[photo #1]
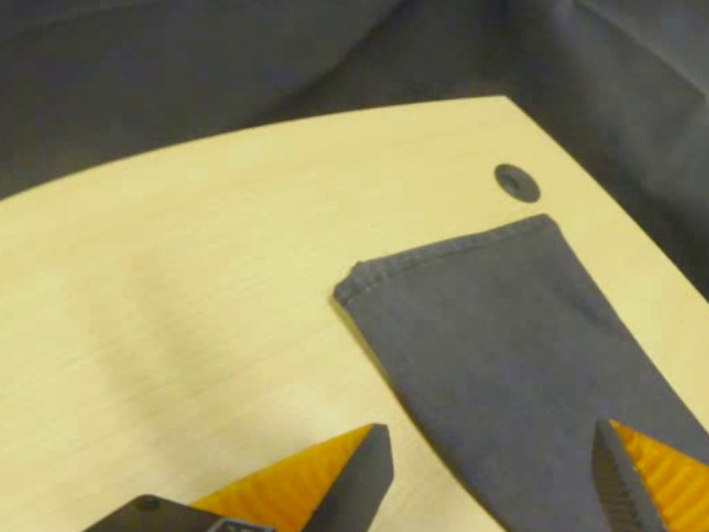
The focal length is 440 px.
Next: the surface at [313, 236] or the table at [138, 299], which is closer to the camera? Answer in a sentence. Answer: Of the table at [138, 299] and the surface at [313, 236], the one nearer the lens is the table at [138, 299].
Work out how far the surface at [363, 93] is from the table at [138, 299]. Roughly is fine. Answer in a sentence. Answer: Taking depth into account, the surface at [363, 93] and the table at [138, 299] are 103 cm apart.
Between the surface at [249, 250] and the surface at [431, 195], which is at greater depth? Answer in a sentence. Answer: Between the surface at [249, 250] and the surface at [431, 195], the greater distance from the camera belongs to the surface at [431, 195].
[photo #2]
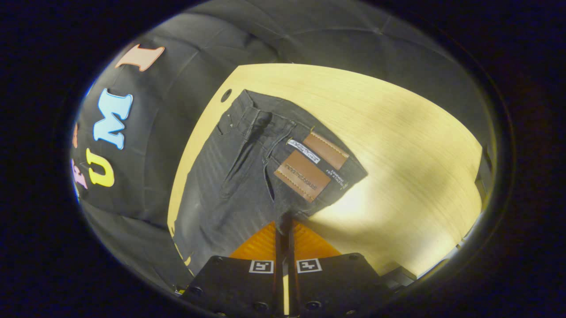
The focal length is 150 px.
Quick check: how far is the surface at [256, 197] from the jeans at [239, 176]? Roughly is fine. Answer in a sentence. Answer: The vector from the surface at [256, 197] to the jeans at [239, 176] has a length of 5 cm.
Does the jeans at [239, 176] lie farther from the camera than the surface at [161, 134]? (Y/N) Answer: N.
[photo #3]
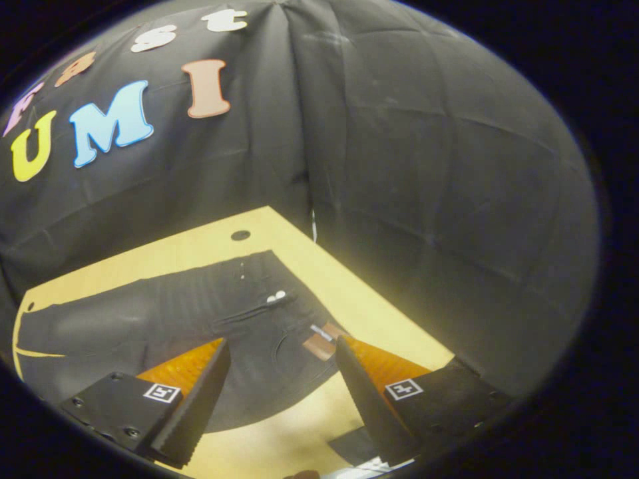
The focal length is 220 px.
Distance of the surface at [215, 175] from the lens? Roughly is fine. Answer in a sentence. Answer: The estimated depth of the surface at [215, 175] from the camera is 77 cm.
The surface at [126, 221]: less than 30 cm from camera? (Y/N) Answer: N.
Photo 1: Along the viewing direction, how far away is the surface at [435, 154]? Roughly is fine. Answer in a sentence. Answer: The surface at [435, 154] has a depth from the camera of 40 cm.
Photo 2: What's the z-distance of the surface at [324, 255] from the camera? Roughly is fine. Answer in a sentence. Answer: The camera sees the surface at [324, 255] at a depth of 8 cm.
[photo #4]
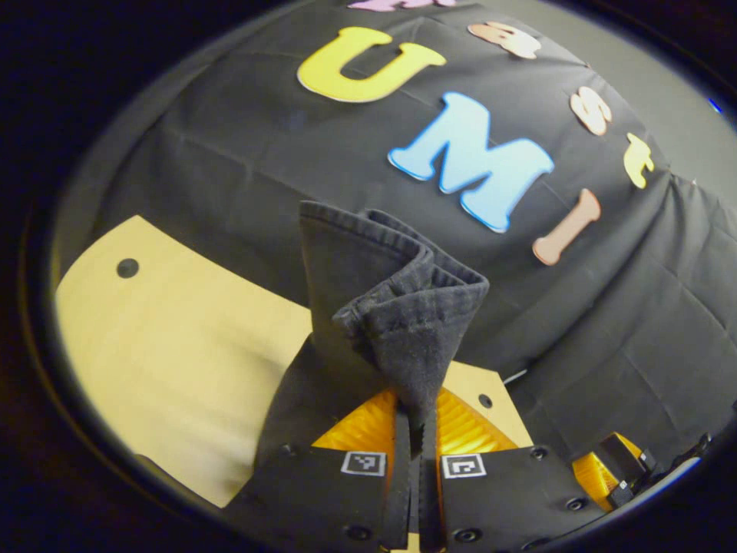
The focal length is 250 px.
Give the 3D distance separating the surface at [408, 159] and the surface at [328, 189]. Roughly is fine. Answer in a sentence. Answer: The distance of the surface at [408, 159] from the surface at [328, 189] is about 19 cm.
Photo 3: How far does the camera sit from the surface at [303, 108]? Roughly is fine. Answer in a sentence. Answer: The range from the camera to the surface at [303, 108] is 76 cm.
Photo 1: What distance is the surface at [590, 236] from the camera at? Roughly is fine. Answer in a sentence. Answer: The surface at [590, 236] appears at a camera distance of 40 cm.
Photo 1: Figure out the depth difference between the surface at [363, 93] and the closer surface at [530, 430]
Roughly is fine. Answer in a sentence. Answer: Seen from the camera, the surface at [363, 93] lies further off than the surface at [530, 430] by about 86 cm.
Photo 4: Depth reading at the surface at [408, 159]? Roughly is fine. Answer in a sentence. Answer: From where the picture was taken, the surface at [408, 159] is about 47 cm away.
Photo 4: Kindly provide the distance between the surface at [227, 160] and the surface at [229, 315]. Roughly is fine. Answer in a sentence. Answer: Measured in 3D, the distance from the surface at [227, 160] to the surface at [229, 315] is 46 cm.
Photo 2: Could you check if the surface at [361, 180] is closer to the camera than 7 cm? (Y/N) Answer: N.
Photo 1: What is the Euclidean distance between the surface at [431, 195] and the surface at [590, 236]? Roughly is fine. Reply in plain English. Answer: Straight-line distance, the surface at [431, 195] to the surface at [590, 236]: 19 cm.
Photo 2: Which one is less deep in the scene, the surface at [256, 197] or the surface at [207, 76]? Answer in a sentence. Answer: In the comparison between the surface at [256, 197] and the surface at [207, 76], the closer to the camera is the surface at [256, 197].
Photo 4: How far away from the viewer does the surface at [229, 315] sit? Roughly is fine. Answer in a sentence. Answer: Seen from the camera, the surface at [229, 315] lies at a depth of 38 cm.
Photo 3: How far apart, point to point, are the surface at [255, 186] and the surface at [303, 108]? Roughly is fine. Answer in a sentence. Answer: As the crow flies, the surface at [255, 186] to the surface at [303, 108] is 44 cm.
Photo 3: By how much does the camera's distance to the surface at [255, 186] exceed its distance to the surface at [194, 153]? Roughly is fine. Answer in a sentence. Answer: From the viewpoint, the surface at [255, 186] is farther than the surface at [194, 153] by approximately 19 cm.
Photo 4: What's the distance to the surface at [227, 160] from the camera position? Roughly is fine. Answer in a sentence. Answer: The estimated depth of the surface at [227, 160] from the camera is 51 cm.
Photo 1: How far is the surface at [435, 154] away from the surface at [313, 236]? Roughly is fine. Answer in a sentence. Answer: The Euclidean distance from the surface at [435, 154] to the surface at [313, 236] measures 18 cm.
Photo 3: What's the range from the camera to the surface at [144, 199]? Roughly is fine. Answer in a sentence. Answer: The surface at [144, 199] appears at a camera distance of 65 cm.
